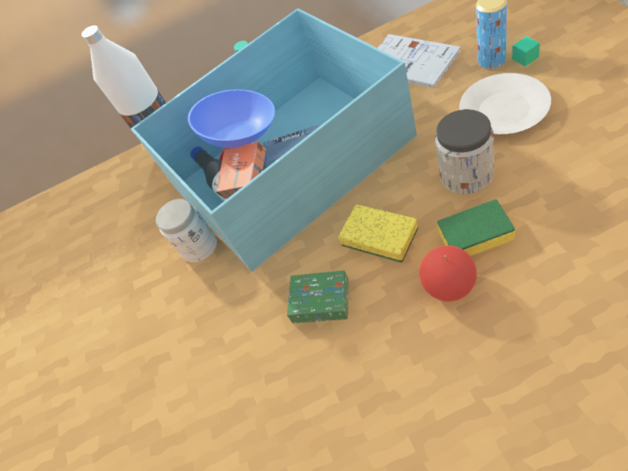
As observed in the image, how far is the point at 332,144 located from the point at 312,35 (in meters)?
0.316

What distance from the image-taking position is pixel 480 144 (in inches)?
32.05

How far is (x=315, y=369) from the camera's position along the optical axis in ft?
2.630

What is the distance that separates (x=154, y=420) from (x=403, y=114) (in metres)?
0.654

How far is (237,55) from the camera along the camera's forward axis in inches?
40.37

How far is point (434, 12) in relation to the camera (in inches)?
47.55

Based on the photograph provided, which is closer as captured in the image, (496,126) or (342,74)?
(496,126)

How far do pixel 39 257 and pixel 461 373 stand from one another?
0.859 meters

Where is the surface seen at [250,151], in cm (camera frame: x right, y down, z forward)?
(-10.8, -14.4, 92.1)

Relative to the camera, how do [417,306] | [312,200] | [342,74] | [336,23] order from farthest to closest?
[336,23] → [342,74] → [312,200] → [417,306]

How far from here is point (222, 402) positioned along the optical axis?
0.812 m

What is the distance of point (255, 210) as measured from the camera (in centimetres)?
85.7

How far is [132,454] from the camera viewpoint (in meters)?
0.804

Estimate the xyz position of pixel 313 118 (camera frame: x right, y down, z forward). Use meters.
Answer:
(-0.001, -0.241, 1.112)

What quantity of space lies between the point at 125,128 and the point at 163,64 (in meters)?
0.215

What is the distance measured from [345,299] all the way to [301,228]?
0.178 meters

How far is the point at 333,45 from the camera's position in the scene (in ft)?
3.384

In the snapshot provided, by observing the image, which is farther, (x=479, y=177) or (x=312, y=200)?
(x=312, y=200)

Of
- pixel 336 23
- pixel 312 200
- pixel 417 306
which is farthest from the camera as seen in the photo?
pixel 336 23

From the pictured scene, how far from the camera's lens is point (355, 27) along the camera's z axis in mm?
1512

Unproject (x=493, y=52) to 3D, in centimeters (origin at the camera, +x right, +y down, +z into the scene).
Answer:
(34.0, -34.6, 102.1)

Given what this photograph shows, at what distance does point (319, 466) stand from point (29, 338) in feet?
1.983
